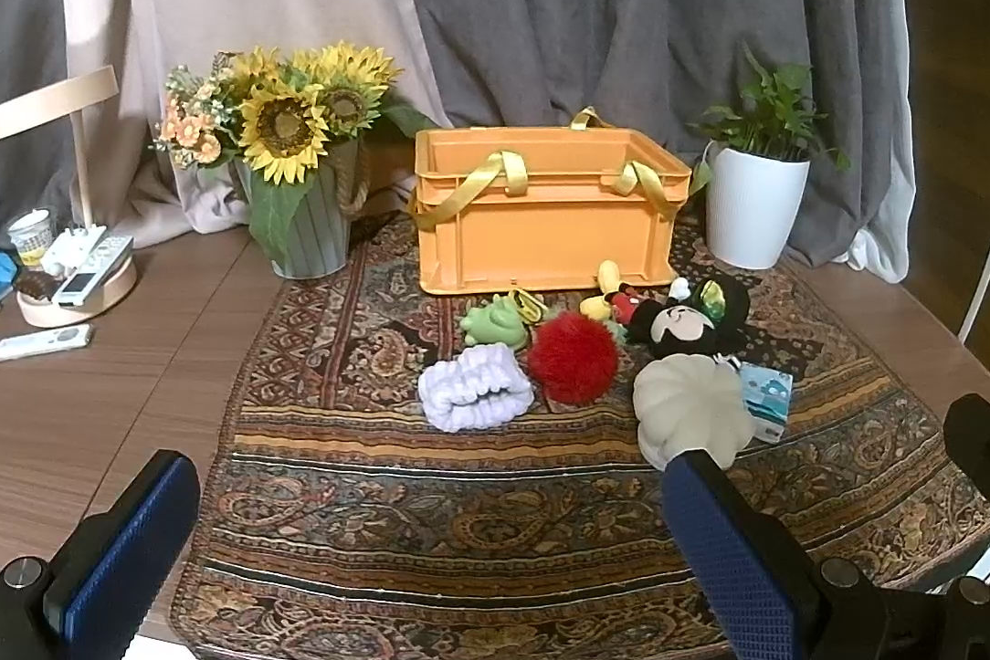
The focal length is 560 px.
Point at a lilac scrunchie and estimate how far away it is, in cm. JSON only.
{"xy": [474, 398], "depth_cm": 42.4}
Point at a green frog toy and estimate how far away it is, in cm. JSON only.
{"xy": [492, 320], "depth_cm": 51.1}
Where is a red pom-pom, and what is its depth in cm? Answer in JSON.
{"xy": [572, 357], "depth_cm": 44.6}
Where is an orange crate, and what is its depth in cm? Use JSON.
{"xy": [547, 214], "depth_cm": 57.4}
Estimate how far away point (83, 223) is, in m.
0.753
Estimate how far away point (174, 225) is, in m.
0.826
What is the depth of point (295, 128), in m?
0.521
